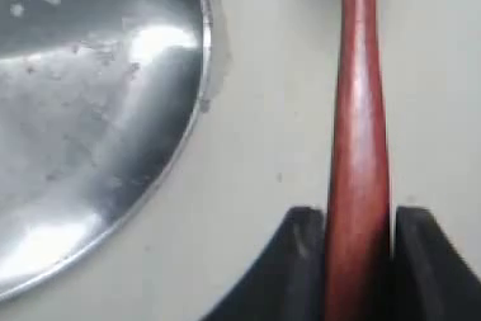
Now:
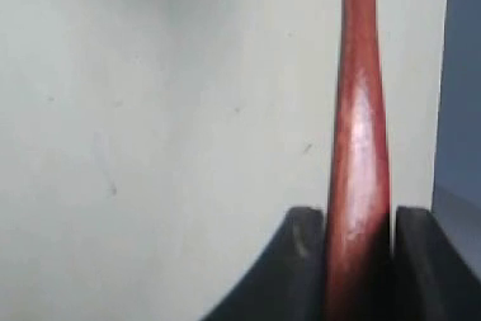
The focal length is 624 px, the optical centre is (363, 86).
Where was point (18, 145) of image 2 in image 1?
[241, 129]
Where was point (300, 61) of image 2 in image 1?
[418, 129]
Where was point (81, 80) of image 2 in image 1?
[283, 97]
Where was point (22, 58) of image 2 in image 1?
[257, 72]
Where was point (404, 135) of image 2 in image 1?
out of view
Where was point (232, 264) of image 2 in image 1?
hidden
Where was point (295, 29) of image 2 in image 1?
[418, 102]
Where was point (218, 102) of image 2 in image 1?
hidden
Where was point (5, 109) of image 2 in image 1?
[241, 102]
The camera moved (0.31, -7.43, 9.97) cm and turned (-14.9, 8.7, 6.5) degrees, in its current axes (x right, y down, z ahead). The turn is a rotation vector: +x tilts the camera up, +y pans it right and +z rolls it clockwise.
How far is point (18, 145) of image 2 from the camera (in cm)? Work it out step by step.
Match in image 1: (241, 129)
Lens distortion: small
With the camera's turn undone = (241, 129) rotated by (14.9, -8.7, -6.5) degrees = (133, -16)
Parallax in y = -16 - 145 = -161 px
Pixels from centre = -16 - 86 = -102 px
Depth = (focal length * move down - pixels from centre * move ahead) / parallax = (624 * (-7.43) - (-102) * 9.97) / (-161) = (-4636.32 - (-1016.94)) / (-161) = -3619.38 / (-161) = 22.5 cm
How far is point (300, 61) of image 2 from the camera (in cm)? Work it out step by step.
Match in image 1: (418, 129)
Lens distortion: small
With the camera's turn undone = (418, 129) rotated by (14.9, -8.7, -6.5) degrees = (318, -36)
Parallax in y = -36 - 61 = -97 px
Pixels from centre = -36 - 86 = -122 px
Depth = (focal length * move down - pixels from centre * move ahead) / parallax = (624 * (-7.43) - (-122) * 9.97) / (-97) = (-4636.32 - (-1216.34)) / (-97) = -3419.98 / (-97) = 35.3 cm
